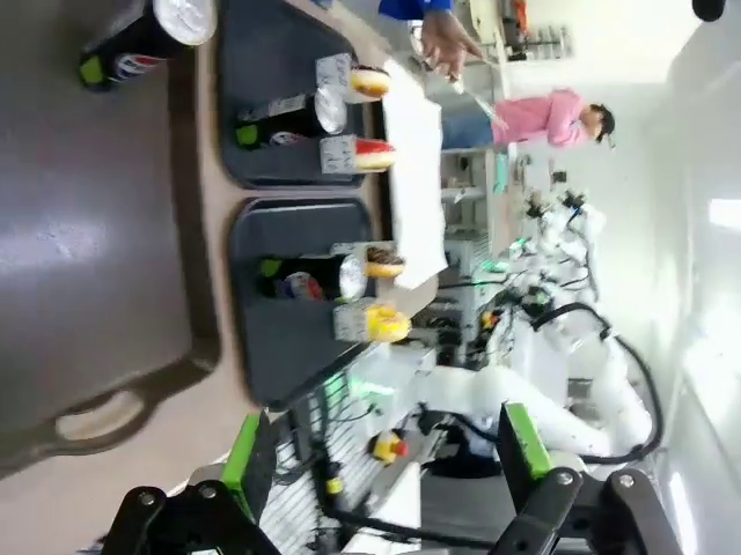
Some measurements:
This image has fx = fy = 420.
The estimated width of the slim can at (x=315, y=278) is 0.049 m.
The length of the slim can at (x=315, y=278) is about 0.130 m.
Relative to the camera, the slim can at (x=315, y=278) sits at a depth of 0.474 m.
